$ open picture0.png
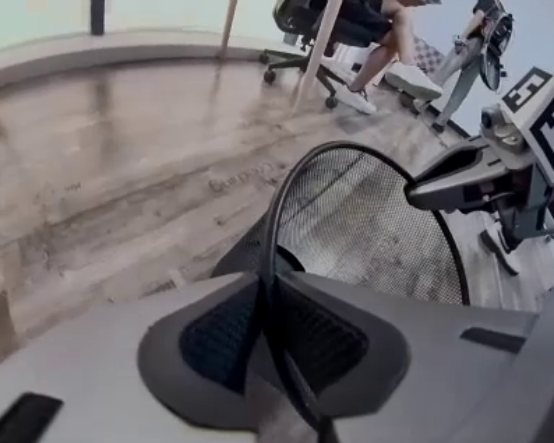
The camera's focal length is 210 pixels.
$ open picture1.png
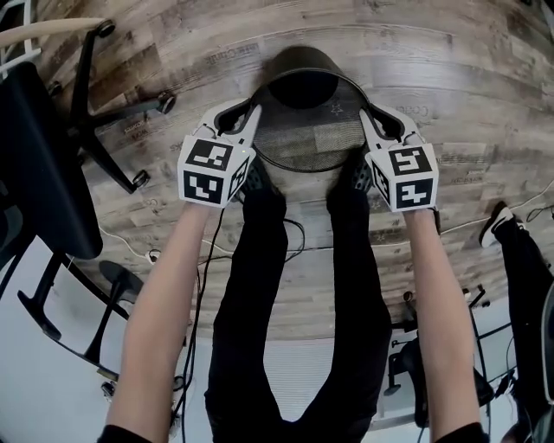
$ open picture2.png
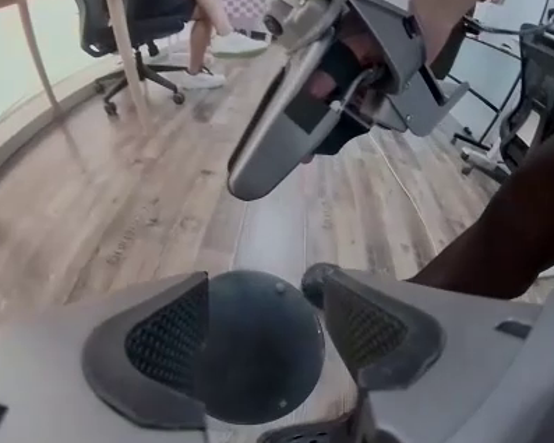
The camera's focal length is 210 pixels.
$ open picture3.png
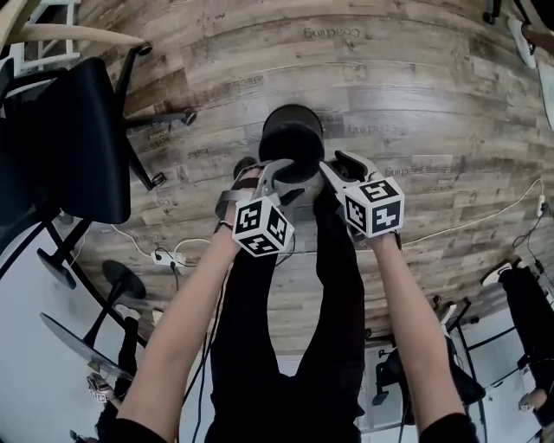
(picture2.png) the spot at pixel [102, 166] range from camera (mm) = 651
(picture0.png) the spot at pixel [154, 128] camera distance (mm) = 515
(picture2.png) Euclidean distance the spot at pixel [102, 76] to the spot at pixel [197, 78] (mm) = 667
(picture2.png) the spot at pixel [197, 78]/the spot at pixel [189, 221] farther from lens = spot at pixel [197, 78]
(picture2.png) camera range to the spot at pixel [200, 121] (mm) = 915
